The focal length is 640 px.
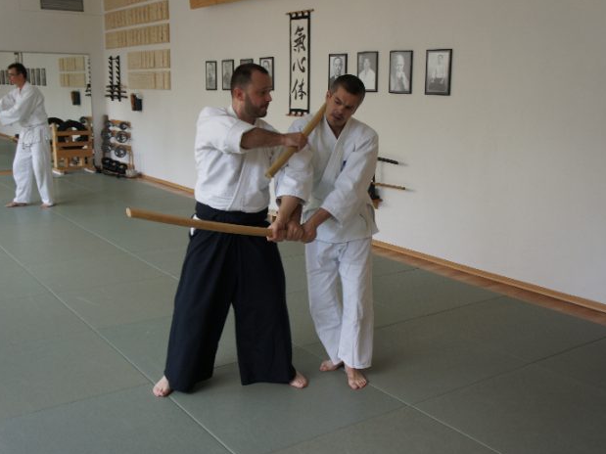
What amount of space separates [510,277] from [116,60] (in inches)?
275

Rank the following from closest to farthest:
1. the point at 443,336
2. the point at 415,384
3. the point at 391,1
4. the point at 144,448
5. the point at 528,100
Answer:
the point at 144,448, the point at 415,384, the point at 443,336, the point at 528,100, the point at 391,1

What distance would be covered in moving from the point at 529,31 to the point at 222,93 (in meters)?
3.95

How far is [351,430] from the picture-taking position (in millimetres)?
2388

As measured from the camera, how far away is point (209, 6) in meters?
7.25

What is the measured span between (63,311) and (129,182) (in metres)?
5.22

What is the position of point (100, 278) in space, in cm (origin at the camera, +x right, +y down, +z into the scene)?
(-135, 34, 428)

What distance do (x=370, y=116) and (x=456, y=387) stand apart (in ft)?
9.78

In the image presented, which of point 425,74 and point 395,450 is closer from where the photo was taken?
point 395,450

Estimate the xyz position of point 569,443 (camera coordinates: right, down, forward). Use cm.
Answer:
(97, 79, 232)

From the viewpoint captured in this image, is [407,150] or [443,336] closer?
[443,336]

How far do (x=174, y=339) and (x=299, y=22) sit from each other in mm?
4124

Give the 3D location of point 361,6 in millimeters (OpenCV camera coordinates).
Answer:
(478, -1797, 5220)

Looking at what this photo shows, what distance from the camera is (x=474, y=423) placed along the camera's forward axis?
2454 millimetres

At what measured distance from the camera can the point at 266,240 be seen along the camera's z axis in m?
2.61

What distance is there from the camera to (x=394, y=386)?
9.06 feet

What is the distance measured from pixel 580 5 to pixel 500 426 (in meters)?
2.58

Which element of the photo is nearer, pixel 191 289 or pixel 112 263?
pixel 191 289

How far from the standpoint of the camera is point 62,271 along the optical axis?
442 centimetres

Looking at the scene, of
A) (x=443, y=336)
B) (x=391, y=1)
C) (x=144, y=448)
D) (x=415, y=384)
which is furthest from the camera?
(x=391, y=1)

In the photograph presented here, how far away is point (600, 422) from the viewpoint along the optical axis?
8.12ft

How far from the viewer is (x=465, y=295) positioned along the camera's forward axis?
4.06m

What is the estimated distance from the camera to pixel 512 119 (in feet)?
13.8
